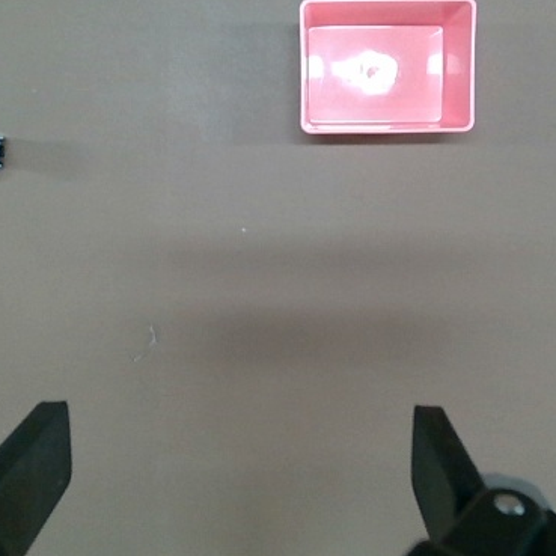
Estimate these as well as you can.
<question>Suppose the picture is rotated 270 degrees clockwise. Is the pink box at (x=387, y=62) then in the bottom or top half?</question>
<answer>top</answer>
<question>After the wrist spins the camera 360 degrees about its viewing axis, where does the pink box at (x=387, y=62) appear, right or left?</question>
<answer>right</answer>
